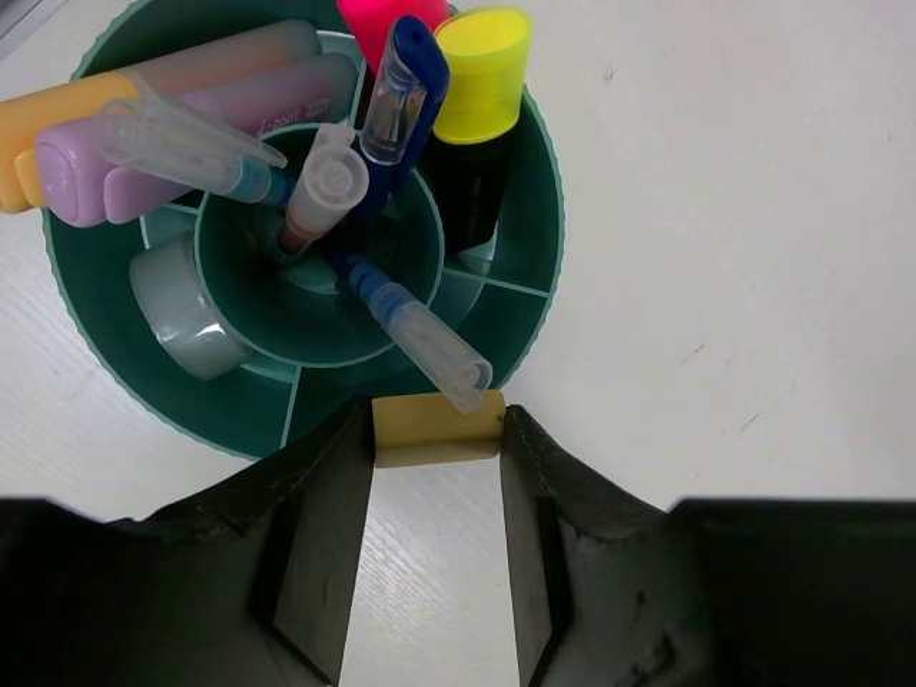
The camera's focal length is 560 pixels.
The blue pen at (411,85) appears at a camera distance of 0.099 metres.
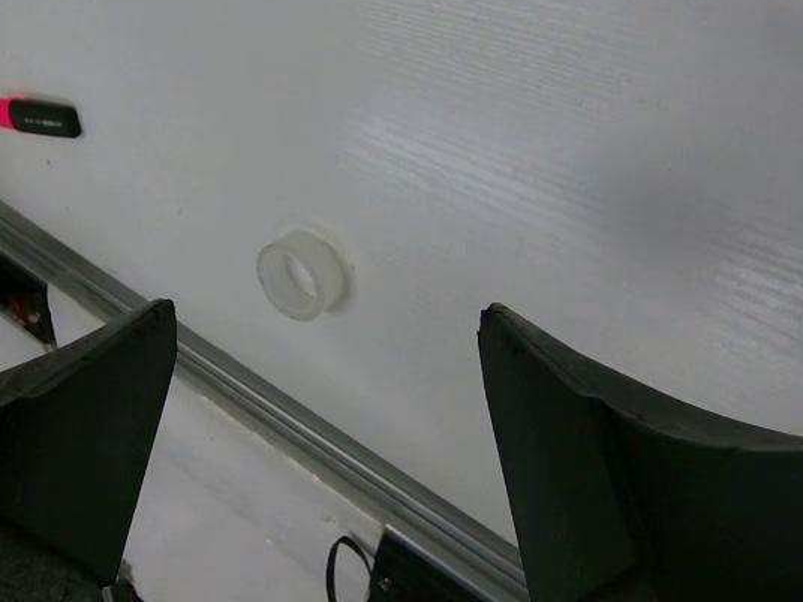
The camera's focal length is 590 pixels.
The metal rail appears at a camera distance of 0.380 metres.
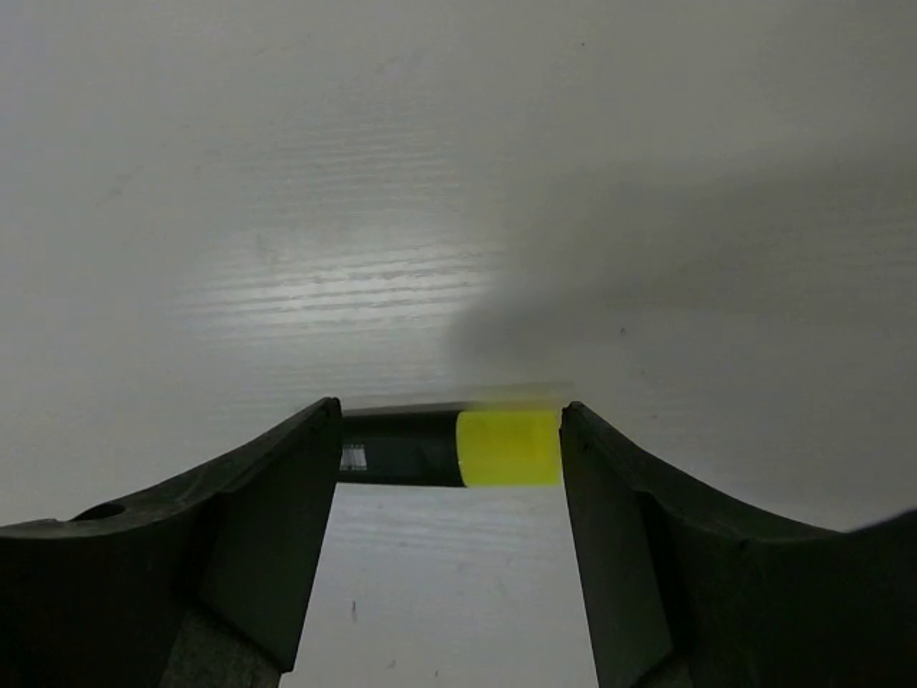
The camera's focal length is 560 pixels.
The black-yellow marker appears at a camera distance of 0.195 metres.
